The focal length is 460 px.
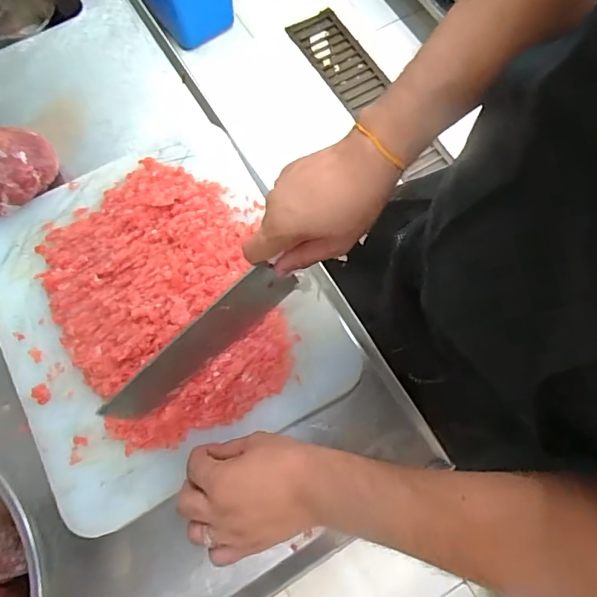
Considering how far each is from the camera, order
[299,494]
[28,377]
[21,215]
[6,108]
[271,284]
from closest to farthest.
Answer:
[299,494]
[271,284]
[28,377]
[21,215]
[6,108]

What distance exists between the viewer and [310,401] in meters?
0.496

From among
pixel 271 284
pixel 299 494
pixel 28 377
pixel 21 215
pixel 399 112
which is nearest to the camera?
pixel 399 112

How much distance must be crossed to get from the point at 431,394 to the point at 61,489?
14.96 inches

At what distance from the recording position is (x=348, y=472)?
14.41 inches

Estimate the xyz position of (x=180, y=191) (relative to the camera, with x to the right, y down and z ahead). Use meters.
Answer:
(-0.139, -0.125, 0.545)

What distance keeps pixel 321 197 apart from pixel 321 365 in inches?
8.31

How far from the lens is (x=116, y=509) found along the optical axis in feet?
1.491

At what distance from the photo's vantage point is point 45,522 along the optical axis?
1.581ft

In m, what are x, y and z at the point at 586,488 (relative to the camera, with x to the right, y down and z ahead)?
(0.182, 0.119, 0.291)

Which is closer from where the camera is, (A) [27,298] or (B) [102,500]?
(B) [102,500]

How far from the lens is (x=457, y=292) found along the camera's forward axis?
34.5 cm

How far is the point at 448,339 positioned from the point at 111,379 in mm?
343

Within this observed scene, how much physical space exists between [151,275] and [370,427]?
0.299 metres

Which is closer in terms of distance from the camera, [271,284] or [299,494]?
[299,494]

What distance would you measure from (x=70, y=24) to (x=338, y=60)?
4.225 ft

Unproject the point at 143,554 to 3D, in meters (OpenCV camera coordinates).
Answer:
(-0.162, 0.267, 0.483)

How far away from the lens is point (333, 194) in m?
0.355

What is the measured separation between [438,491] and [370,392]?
0.673 feet

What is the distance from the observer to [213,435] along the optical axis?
48.1 cm

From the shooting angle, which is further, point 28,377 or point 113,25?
point 113,25

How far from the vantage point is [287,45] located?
180.1 centimetres

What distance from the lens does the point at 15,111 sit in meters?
0.634
